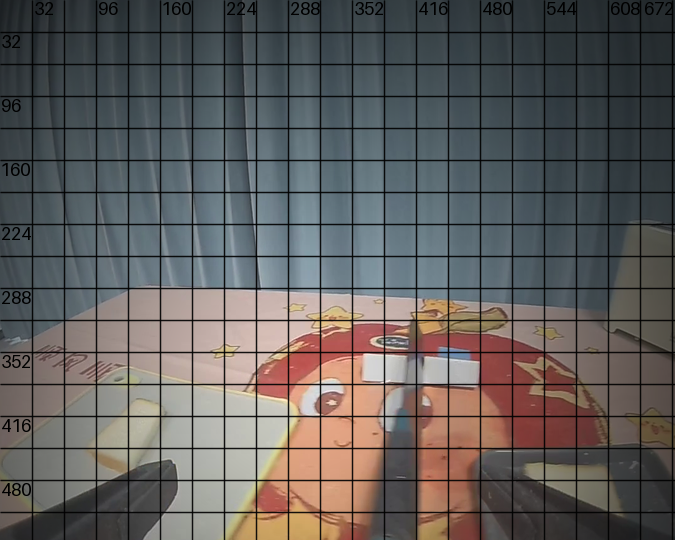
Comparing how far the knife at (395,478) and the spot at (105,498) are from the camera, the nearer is the spot at (105,498).
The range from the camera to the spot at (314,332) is 0.438 metres.
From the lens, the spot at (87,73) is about 1.149 metres away.
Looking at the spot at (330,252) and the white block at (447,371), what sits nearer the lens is the white block at (447,371).
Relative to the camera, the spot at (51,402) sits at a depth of 0.276 metres.
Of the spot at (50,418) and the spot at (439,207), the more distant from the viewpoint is the spot at (439,207).
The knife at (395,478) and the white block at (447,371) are 0.174 metres apart.
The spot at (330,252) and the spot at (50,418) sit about 0.912 metres from each other.
